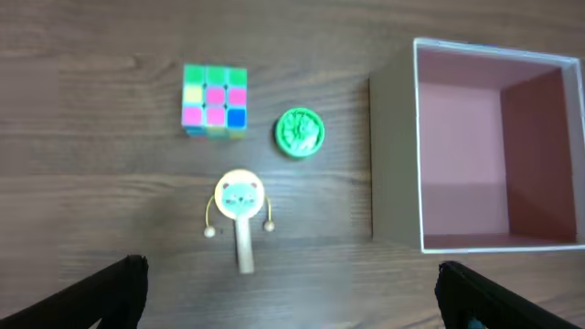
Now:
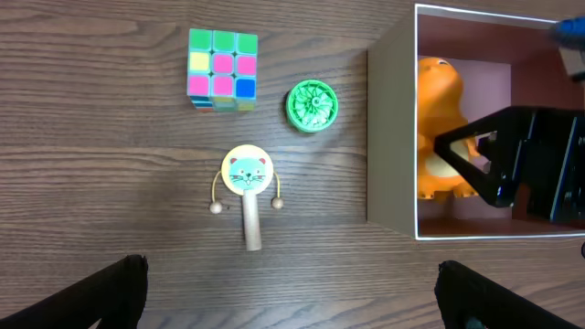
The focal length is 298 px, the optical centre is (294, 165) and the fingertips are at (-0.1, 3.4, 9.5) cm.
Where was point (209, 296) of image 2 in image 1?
[203, 321]
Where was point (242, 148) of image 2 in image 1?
[234, 174]
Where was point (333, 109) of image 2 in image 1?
[319, 135]
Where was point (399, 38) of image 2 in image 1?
[397, 68]
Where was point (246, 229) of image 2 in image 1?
[239, 252]
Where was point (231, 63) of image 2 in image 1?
[223, 95]
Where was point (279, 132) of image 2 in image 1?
[269, 158]
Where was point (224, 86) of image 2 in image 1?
[216, 117]
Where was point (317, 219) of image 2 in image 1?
[308, 241]
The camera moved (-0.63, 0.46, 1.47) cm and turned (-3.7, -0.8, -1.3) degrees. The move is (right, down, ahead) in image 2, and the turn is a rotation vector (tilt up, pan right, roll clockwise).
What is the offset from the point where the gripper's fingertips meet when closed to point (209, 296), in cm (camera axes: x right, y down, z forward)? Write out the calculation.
Match in image 1: (203, 321)
Lens distortion: small
With the camera's turn undone = (203, 321) rotated by (3.7, 0.8, 1.3) degrees = (207, 295)
Parallax in x = 207 − 209 = -2 px, too small to triangulate
Depth ≈ 29.3 cm
Right of the camera = (x − centre x) × depth ÷ focal length = (209 − 294) × 29.3 ÷ 298 = -8.4 cm
Down from the camera = (y − centre y) × depth ÷ focal length = (296 − 165) × 29.3 ÷ 298 = 12.9 cm
From the fingertips = (right, down, depth) − fingertips = (-8.4, 12.9, 29.3) − (-0.1, 3.4, 9.5) = (-8.3, 9.5, 19.8) cm
Is that point where the fingertips would close? no
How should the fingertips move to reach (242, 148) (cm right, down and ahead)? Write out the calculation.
Match in image 1: (234, 174)
Lens distortion: small
With the camera's turn undone = (234, 174) rotated by (3.7, 0.8, 1.3) degrees = (238, 153)
Parallax in y = 153 − 148 = 5 px, too small to triangulate
Depth ≈ 29.5 cm
Right of the camera = (x − centre x) × depth ÷ focal length = (242 − 294) × 29.5 ÷ 298 = -5.1 cm
Down from the camera = (y − centre y) × depth ÷ focal length = (148 − 165) × 29.5 ÷ 298 = -1.7 cm
From the fingertips = (right, down, depth) − fingertips = (-5.1, -1.7, 29.5) − (-0.1, 3.4, 9.5) = (-5.0, -5.1, 20.0) cm
Is that point where the fingertips would close? no
